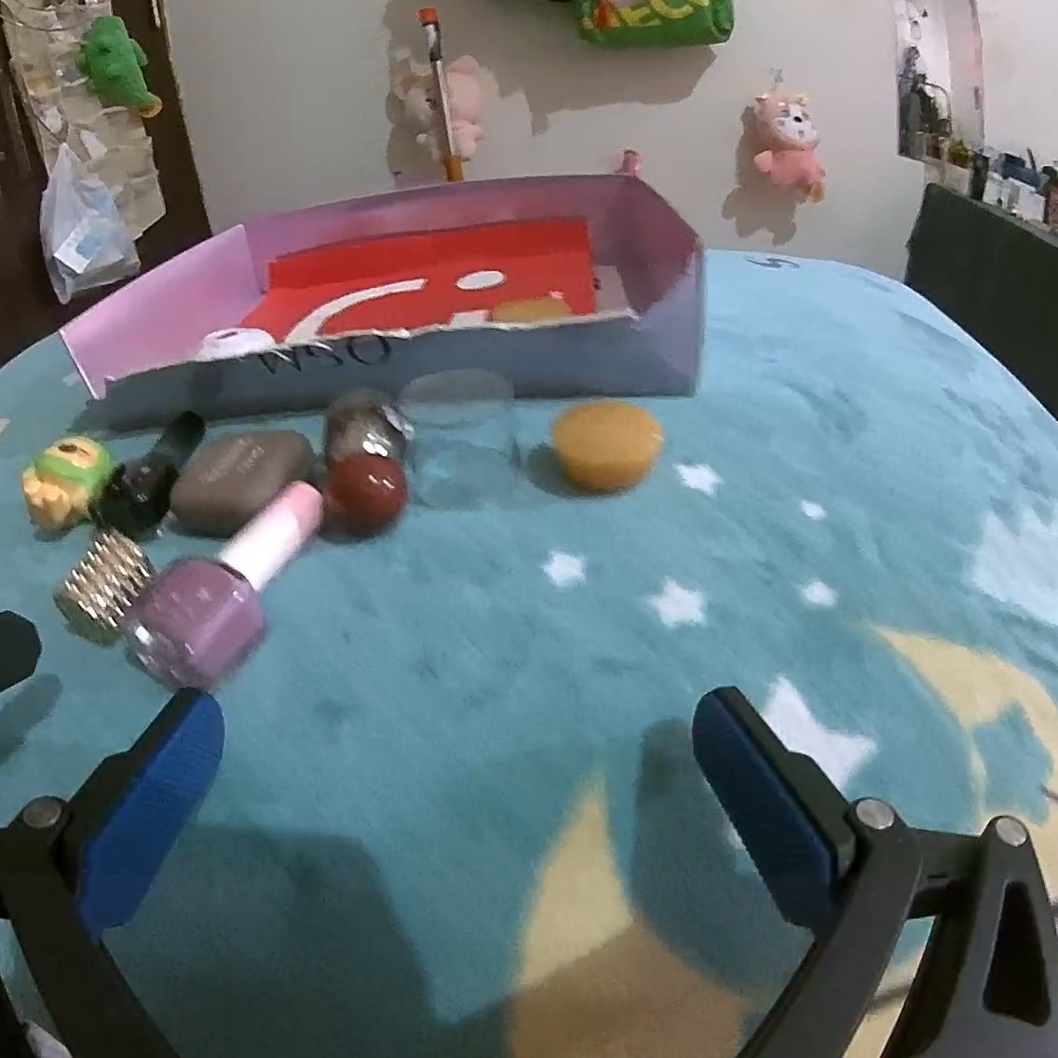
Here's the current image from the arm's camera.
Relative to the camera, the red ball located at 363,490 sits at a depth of 17.4 centimetres.
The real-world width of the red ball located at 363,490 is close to 2.6 centimetres.
